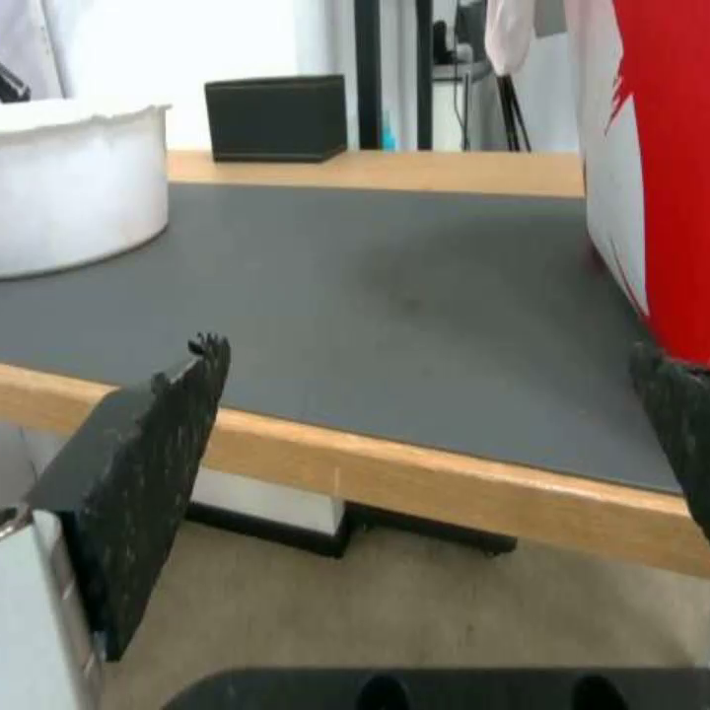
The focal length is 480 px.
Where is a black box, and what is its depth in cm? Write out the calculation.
Location: (287, 119)
Edges: (209, 124), (346, 116)
Span in pixels = sqrt((346 - 209)**2 + (124 - 116)**2) = 137 px
Real span ~ 22.6 cm
Distance = focal length * real span / span in pixels = 480 * 22.6 / 137 = 79.2 cm
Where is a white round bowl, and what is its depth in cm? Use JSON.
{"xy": [37, 185], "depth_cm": 36.6}
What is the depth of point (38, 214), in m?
0.376
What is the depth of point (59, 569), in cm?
7.2
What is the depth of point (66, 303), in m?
0.377
